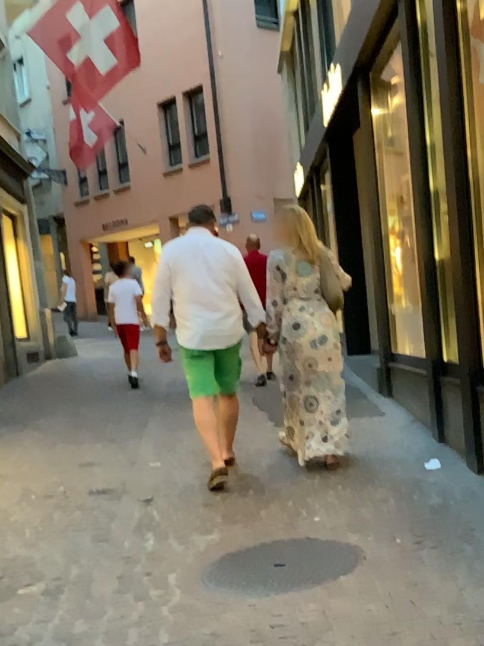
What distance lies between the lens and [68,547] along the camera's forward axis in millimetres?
4695

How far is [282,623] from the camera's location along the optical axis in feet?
11.2

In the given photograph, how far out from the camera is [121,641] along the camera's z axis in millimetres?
3425

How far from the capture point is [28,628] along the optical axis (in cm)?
364

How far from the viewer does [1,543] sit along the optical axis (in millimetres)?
4852

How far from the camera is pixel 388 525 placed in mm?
4462
